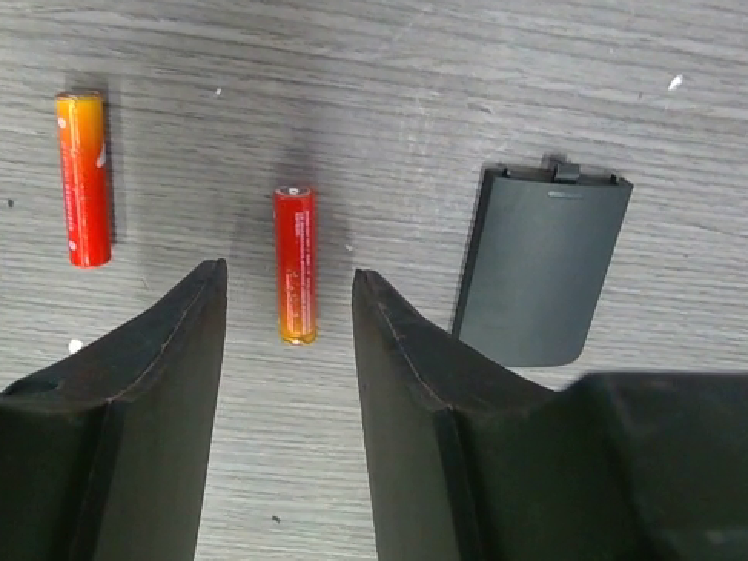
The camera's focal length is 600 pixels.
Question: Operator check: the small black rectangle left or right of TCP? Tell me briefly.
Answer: Right, judging by the image.

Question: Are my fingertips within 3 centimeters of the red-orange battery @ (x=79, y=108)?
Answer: no

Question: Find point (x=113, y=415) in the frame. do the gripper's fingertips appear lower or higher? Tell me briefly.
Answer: In the frame, the gripper's fingertips appear higher than point (x=113, y=415).

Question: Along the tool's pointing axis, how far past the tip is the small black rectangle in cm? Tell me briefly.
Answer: Close to 1.4 centimeters.

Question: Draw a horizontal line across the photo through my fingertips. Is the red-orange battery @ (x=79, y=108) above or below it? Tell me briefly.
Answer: In the photo, the red-orange battery @ (x=79, y=108) is above the fingertips.

